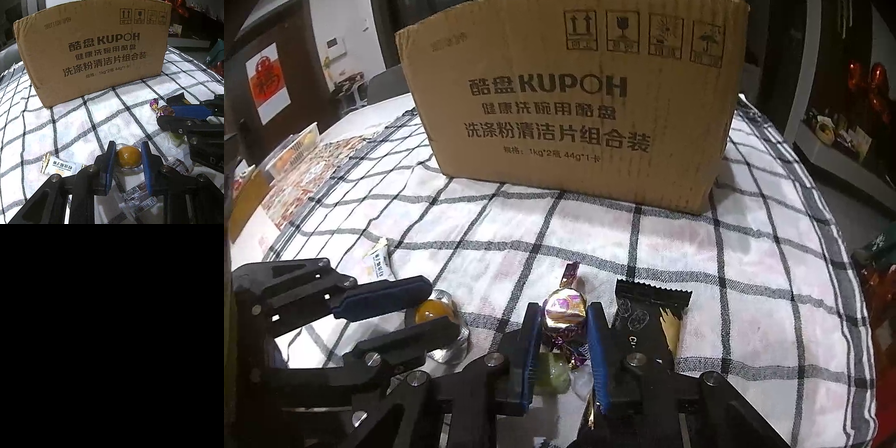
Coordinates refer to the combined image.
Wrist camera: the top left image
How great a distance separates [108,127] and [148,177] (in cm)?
9.7

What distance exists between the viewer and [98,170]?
0.078m

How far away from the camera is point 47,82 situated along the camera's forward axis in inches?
6.30

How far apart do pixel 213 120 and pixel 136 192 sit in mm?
158

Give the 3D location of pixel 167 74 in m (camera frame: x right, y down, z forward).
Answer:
(0.115, -0.080, 0.237)

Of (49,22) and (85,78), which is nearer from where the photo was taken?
(49,22)

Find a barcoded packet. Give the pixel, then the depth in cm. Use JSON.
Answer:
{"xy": [140, 196], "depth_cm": 8.8}

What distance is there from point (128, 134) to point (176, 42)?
2574mm

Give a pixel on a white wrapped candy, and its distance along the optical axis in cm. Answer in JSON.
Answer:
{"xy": [59, 167], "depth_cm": 11.7}

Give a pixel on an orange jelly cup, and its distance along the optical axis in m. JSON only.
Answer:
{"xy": [128, 156], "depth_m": 0.110}

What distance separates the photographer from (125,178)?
0.113 metres

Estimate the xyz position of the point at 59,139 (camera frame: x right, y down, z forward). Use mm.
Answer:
(-70, 36, 152)

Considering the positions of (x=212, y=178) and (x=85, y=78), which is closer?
(x=212, y=178)

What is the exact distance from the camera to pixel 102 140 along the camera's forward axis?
0.485 ft

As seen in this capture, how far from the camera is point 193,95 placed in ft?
0.620

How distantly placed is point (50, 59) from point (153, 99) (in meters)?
0.154

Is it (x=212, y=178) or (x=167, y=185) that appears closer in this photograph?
(x=167, y=185)

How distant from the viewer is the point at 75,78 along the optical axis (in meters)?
0.175

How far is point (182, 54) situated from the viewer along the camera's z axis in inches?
12.44

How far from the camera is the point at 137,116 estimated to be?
0.167m

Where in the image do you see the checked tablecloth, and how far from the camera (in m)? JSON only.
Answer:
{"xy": [88, 123], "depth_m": 0.167}
